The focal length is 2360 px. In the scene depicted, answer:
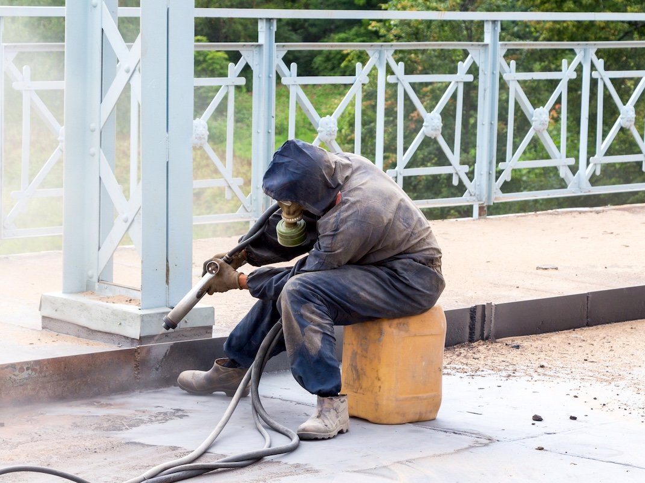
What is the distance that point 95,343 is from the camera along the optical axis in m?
11.5

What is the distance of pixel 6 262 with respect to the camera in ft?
52.8

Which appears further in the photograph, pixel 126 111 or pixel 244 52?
pixel 244 52

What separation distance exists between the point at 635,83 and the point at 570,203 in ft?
23.0

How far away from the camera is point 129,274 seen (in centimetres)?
1487

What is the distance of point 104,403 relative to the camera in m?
10.6

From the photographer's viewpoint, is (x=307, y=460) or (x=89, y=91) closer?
(x=307, y=460)

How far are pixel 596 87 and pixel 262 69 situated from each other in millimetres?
23092

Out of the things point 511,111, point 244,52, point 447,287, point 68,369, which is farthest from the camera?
point 511,111

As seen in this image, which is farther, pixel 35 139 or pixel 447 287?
pixel 35 139

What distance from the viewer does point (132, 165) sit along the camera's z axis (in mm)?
11741

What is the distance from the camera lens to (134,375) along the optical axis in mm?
11147

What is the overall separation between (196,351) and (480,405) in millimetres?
1591

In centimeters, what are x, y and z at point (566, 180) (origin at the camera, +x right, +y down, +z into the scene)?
(235, -58, 2268)

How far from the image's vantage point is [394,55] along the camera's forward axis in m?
34.6

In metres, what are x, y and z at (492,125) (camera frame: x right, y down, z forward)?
(1.51, -1.03, 20.89)

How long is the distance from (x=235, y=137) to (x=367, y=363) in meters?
36.1

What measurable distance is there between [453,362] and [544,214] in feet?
32.2

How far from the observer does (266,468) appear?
869 centimetres

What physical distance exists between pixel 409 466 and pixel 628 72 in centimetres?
1422

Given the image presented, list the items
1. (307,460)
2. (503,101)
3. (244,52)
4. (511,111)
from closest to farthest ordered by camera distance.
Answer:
(307,460) < (244,52) < (511,111) < (503,101)

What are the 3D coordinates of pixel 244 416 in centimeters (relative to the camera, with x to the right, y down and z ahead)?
(-34, 76, 1027)

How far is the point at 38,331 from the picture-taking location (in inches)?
471
